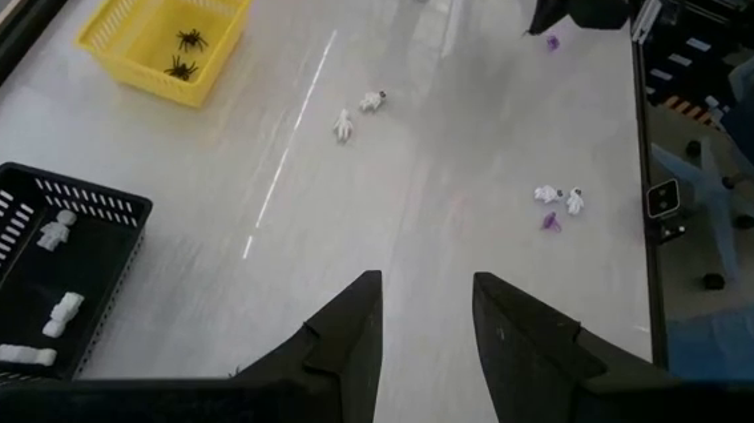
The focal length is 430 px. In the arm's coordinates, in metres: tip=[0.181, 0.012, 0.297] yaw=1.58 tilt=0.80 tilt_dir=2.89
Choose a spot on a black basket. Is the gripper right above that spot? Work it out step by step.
Black basket: pixel (19, 277)
Where the gripper would land: (317, 374)
Offset right in the image ≈ -0.243 m
Offset up in the image ≈ 0.068 m
Image right, in the arm's axes = (cos(yaw), sin(yaw)) = (cos(1.58), sin(1.58)) = (-0.009, 1.000)
Image up, in the arm's axes = (-sin(yaw), cos(yaw)) = (-1.000, -0.009)
Move = offset right × image right + offset up × image up = -0.243 × (-0.009, 1.000) + 0.068 × (-1.000, -0.009) = (-0.066, -0.244) m
New position = tip + move = (0.181, 0.012) + (-0.066, -0.244) = (0.115, -0.232) m
Length of the move = √((-0.066)² + (-0.244)²) = 0.253 m
Lined up (within 0.02 m)? 0.253 ≥ 0.02, so no
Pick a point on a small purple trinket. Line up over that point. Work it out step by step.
Small purple trinket: pixel (551, 224)
Where the gripper would land: (317, 374)
Offset right in the image ≈ 0.262 m
Offset up in the image ≈ 0.169 m
Image right, in the arm's axes = (cos(yaw), sin(yaw)) = (cos(1.58), sin(1.58)) = (-0.009, 1.000)
Image up, in the arm's axes = (-sin(yaw), cos(yaw)) = (-1.000, -0.009)
Move = offset right × image right + offset up × image up = 0.262 × (-0.009, 1.000) + 0.169 × (-1.000, -0.009) = (-0.171, 0.260) m
New position = tip + move = (0.181, 0.012) + (-0.171, 0.260) = (0.010, 0.272) m
Length of the move = √((-0.171)² + 0.260²) = 0.311 m
Lined up before the move (within 0.02 m)? 0.311 ≥ 0.02, so no
